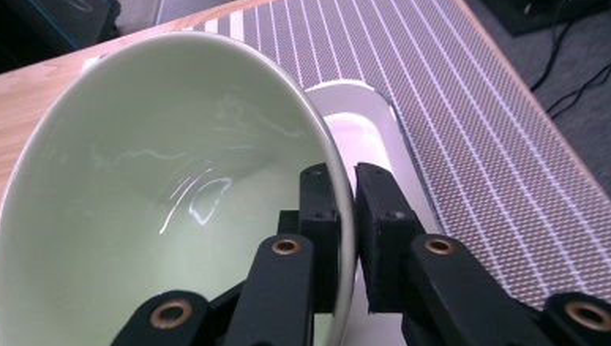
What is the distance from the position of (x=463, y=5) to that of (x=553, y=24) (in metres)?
1.163

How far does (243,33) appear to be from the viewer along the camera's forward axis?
0.271 metres

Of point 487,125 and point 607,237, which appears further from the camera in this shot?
point 487,125

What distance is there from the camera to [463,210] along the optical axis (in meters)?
0.153

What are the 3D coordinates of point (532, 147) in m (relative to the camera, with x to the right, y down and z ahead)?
(0.109, -0.012, 0.160)

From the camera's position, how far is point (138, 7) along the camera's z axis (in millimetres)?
1819

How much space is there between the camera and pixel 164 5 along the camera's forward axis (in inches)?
68.84

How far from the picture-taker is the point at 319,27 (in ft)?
0.826

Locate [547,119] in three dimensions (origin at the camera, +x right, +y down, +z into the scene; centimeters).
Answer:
(12.0, -2.7, 16.6)

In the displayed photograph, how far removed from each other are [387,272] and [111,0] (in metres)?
2.026

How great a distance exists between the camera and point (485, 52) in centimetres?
19.9

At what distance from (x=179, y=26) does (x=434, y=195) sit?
263 mm

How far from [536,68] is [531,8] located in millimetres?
264

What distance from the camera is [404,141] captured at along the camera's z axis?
0.160 metres

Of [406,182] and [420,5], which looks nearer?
[406,182]

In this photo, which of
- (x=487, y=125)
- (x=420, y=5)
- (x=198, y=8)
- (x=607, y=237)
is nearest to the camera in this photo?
(x=607, y=237)

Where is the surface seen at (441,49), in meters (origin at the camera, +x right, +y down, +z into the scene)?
(0.084, -0.076, 0.209)

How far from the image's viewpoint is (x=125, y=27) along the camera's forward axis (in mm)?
1722

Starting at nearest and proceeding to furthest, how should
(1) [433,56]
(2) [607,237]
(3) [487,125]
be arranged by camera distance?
(2) [607,237]
(3) [487,125]
(1) [433,56]

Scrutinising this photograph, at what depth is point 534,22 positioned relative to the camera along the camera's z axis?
1.087 m

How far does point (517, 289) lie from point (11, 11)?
1484mm

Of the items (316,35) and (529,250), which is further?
(316,35)

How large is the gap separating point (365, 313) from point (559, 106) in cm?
107.8
